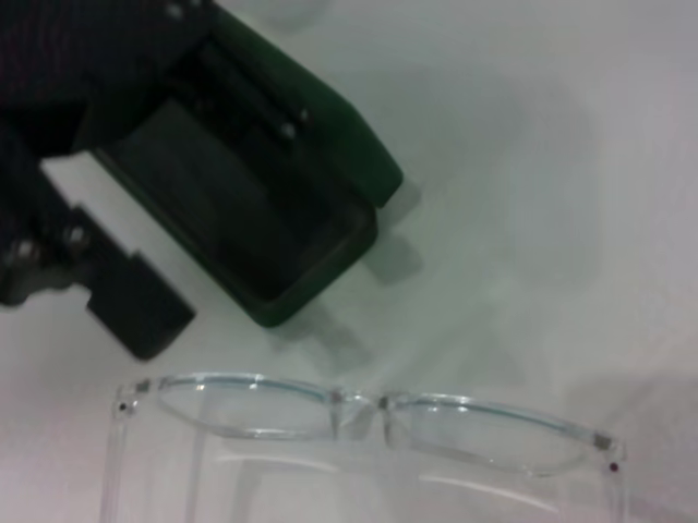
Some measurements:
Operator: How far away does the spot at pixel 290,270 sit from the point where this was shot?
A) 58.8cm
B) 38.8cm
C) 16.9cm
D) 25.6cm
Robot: D) 25.6cm
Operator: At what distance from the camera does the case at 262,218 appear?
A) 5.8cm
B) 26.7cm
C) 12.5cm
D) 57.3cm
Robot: B) 26.7cm
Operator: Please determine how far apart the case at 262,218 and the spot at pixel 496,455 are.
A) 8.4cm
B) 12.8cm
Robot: B) 12.8cm
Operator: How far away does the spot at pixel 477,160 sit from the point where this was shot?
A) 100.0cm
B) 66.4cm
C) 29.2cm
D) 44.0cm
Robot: C) 29.2cm
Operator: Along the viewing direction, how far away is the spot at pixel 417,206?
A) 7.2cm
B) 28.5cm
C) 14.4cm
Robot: B) 28.5cm
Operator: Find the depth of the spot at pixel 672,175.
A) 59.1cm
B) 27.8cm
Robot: B) 27.8cm
